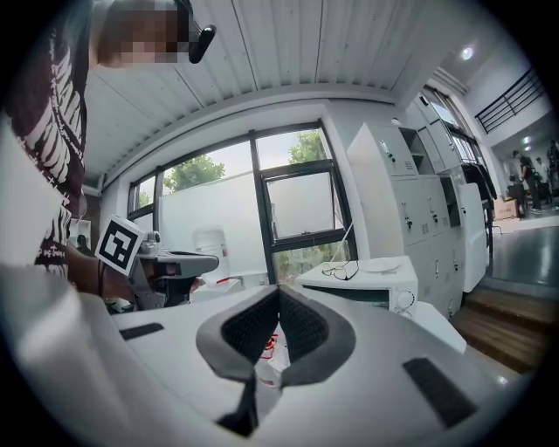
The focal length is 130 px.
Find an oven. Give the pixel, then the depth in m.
[371, 285], 0.31 meters
